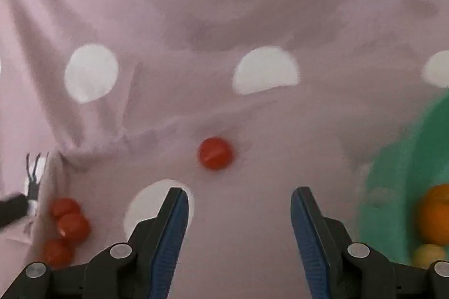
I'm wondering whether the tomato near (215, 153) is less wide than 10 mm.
no
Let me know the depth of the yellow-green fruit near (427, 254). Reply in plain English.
I'd estimate 140 mm.
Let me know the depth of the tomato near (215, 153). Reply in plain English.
249 mm.
